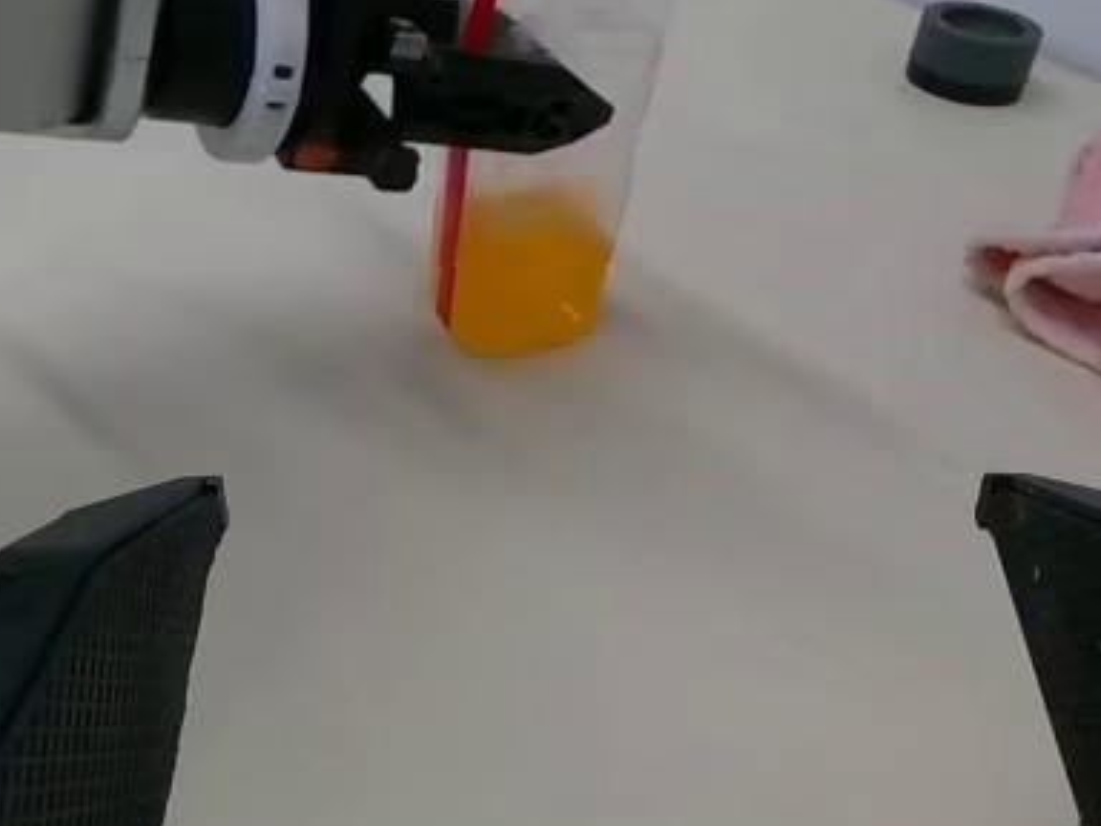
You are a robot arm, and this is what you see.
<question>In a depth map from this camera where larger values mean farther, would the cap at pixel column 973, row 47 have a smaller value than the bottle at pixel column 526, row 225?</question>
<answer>no</answer>
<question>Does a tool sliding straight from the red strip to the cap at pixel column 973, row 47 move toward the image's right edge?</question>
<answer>yes</answer>
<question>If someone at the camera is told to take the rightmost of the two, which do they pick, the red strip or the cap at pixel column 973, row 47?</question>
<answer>the cap</answer>
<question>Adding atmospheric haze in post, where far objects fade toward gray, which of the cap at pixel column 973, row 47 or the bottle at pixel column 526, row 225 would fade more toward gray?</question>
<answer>the cap</answer>
